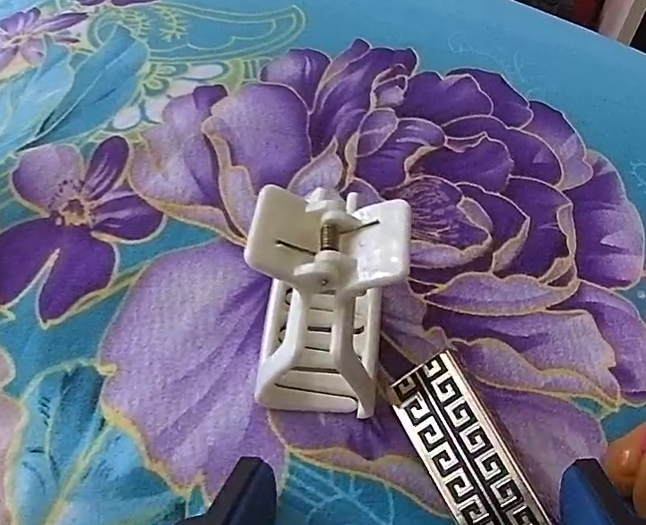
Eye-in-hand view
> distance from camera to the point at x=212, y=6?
27.2 cm
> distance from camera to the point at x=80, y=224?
17.1 cm
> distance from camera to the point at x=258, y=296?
15.9 cm
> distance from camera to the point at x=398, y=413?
13.7 cm
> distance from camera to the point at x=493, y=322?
15.8 cm
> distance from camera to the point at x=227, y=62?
23.4 cm
